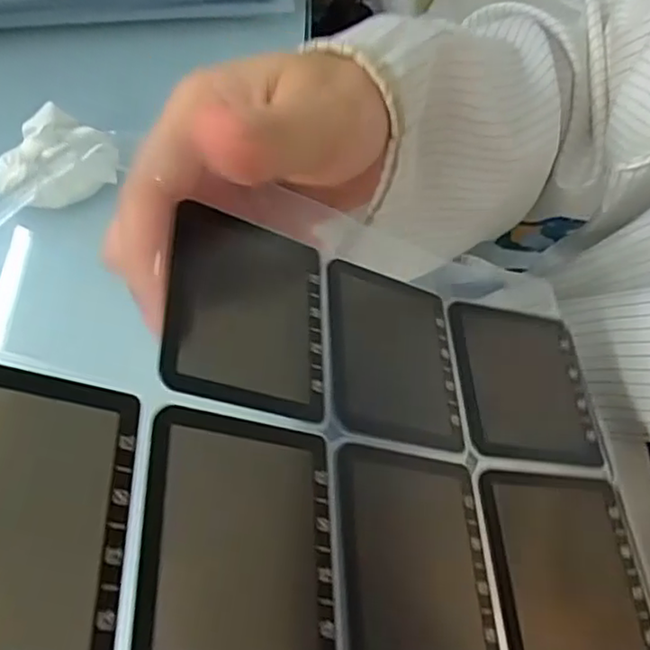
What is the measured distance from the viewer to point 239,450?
15.8cm

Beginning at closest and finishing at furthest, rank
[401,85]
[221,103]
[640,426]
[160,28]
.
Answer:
1. [221,103]
2. [401,85]
3. [640,426]
4. [160,28]

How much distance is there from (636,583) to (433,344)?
9.1 cm

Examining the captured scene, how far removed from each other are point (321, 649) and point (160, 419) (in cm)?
6.3

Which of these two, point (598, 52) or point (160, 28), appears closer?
point (598, 52)

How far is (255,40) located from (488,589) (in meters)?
0.39

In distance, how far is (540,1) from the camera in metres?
0.88

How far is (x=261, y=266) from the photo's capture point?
0.19m

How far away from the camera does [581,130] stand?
33.9cm

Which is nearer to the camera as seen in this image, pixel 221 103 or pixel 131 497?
pixel 131 497

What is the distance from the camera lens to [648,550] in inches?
10.33

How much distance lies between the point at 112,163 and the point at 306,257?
0.679 feet

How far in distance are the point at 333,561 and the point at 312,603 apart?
0.037 ft

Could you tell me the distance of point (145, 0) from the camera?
1.346 ft

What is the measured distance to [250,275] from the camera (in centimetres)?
19.2

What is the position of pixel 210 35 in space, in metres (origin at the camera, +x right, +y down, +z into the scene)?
(-0.082, -0.206, 0.439)

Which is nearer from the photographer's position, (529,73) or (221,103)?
(221,103)

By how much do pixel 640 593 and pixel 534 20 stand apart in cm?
26.8

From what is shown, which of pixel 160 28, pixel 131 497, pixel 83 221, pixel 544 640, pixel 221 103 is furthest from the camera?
pixel 160 28

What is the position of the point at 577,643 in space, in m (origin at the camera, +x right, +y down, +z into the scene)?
(0.109, 0.139, 0.305)

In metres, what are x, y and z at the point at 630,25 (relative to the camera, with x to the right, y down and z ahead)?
(0.149, -0.147, 0.321)

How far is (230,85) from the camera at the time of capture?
187 millimetres

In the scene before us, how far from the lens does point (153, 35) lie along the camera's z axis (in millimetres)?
437
